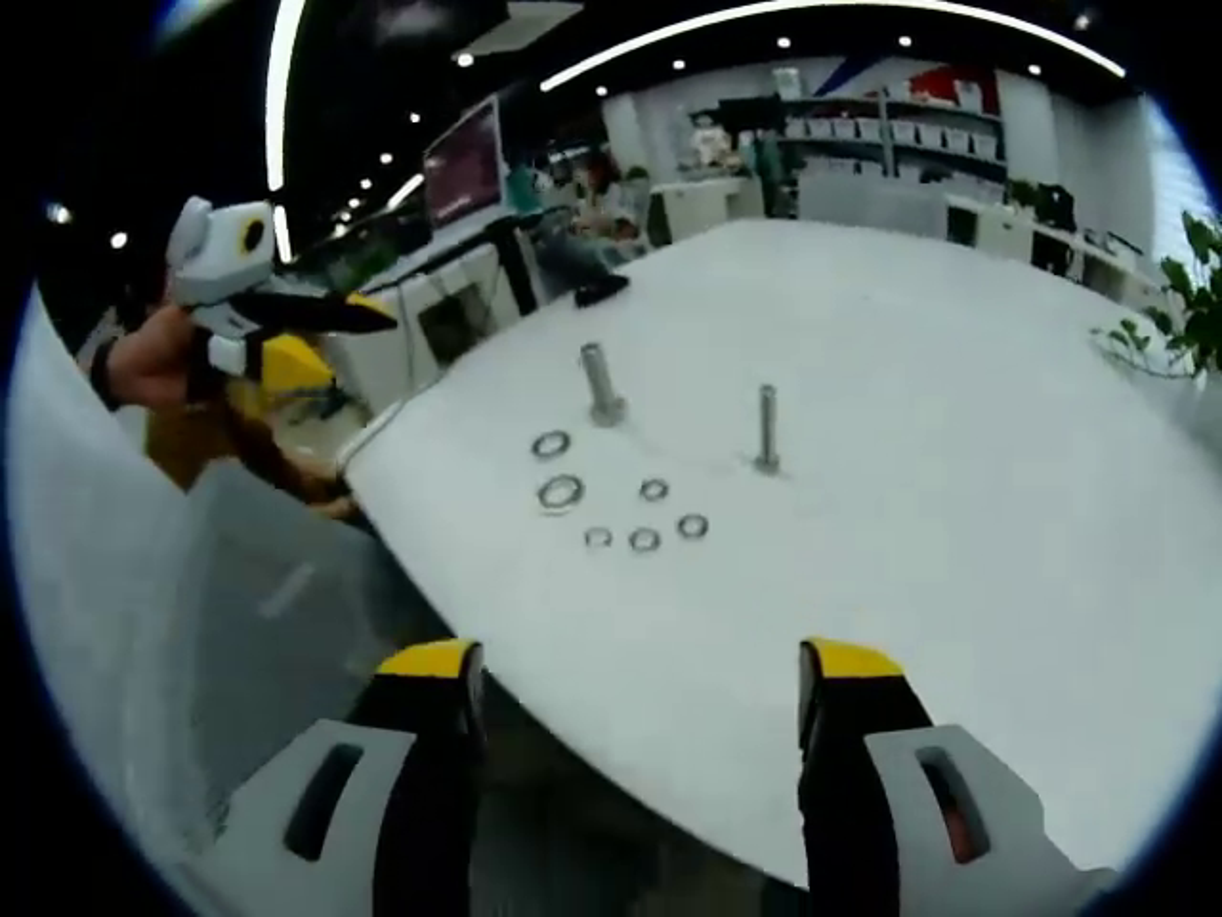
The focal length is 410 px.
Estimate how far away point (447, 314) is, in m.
1.945
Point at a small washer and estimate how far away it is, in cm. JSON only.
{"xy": [694, 526], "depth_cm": 24.0}
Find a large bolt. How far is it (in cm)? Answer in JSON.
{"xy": [608, 409], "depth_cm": 33.3}
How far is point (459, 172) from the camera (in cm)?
62.8
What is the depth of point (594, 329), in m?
0.519
